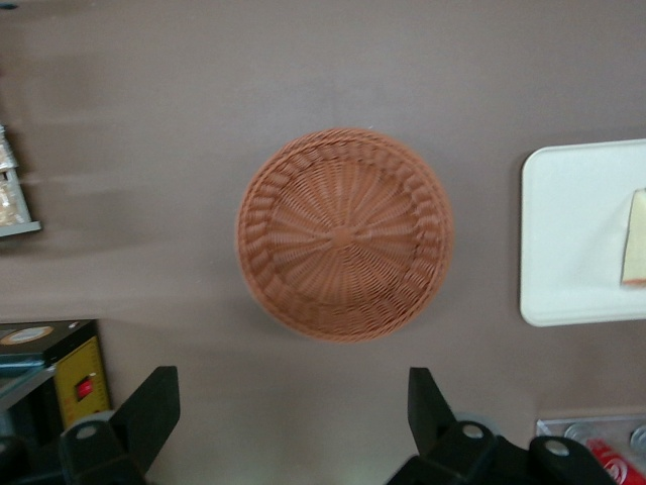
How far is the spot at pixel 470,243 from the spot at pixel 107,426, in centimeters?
55.0 centimetres.
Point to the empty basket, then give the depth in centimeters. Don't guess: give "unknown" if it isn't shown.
343,247, 57.1 centimetres
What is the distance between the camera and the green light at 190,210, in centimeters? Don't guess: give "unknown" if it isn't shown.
unknown
